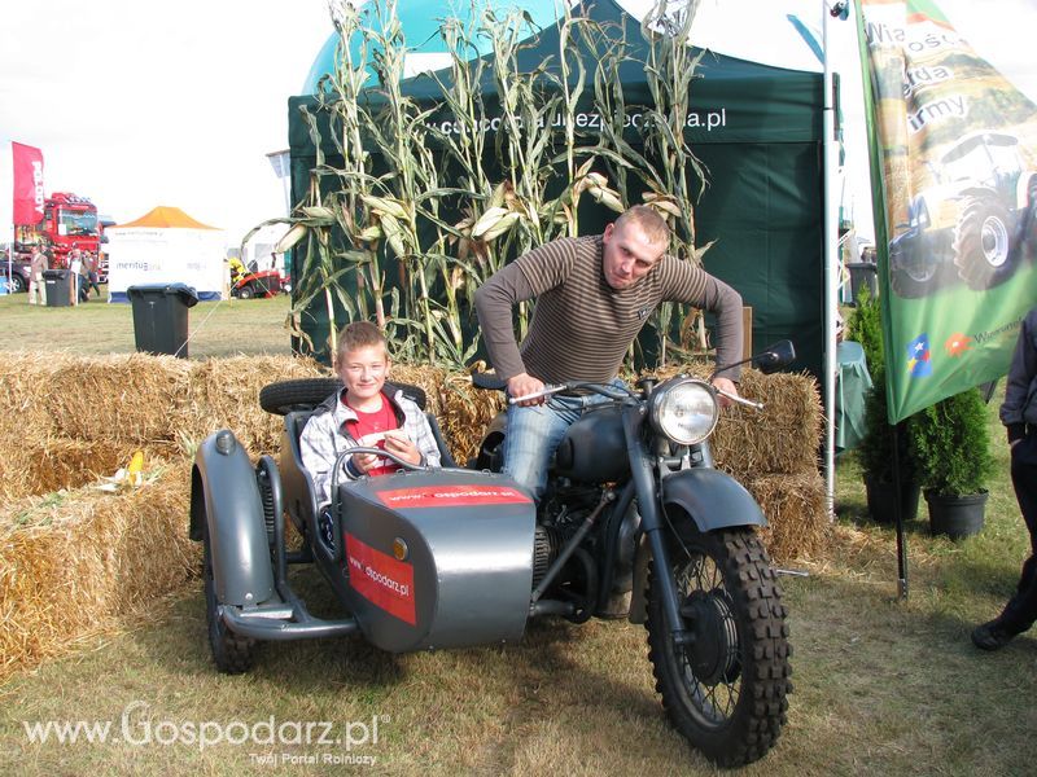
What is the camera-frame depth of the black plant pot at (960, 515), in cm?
526.2
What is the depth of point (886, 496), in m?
5.61
